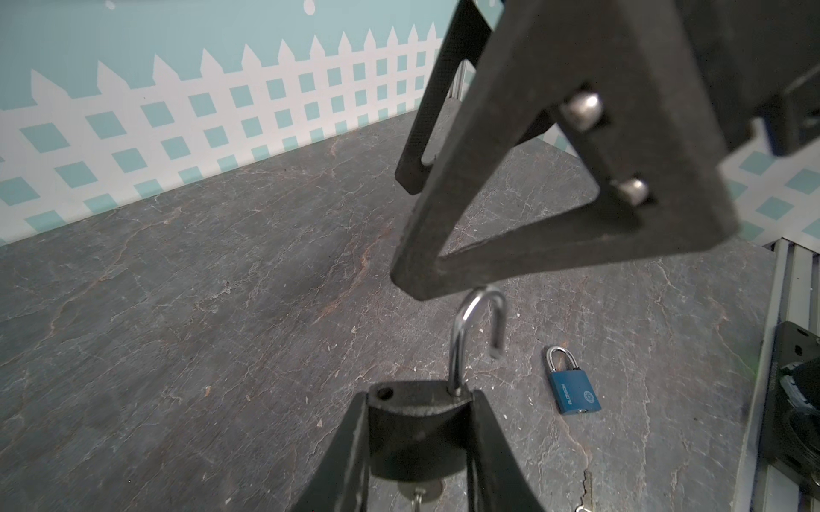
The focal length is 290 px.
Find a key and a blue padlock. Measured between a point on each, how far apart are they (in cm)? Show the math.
Key: at (587, 481), depth ≈ 24.3 cm
Blue padlock: at (576, 399), depth ≈ 27.3 cm
Offset across the image ≈ 5.1 cm
Depth offset = 27.3 - 24.3 = 3.0 cm
Total distance = √(offset across the image² + depth offset²) = √(5.1² + 3.0²) = 5.9 cm
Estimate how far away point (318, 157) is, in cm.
54.3
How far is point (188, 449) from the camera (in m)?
0.239
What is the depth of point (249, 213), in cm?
42.7
